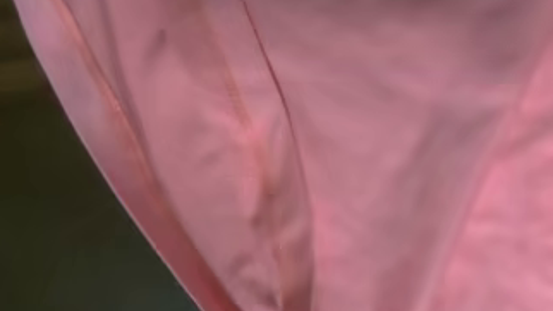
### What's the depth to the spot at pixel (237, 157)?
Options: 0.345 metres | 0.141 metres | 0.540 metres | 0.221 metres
0.221 metres

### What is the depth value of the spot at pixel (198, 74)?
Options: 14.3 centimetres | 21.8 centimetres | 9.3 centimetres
21.8 centimetres

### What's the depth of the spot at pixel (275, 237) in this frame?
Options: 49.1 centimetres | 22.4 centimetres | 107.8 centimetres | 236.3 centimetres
22.4 centimetres

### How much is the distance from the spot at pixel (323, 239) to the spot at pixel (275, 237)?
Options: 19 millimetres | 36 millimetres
19 millimetres

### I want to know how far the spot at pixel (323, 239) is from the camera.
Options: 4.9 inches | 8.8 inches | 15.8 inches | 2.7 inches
8.8 inches

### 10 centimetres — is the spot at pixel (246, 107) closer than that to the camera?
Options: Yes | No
No

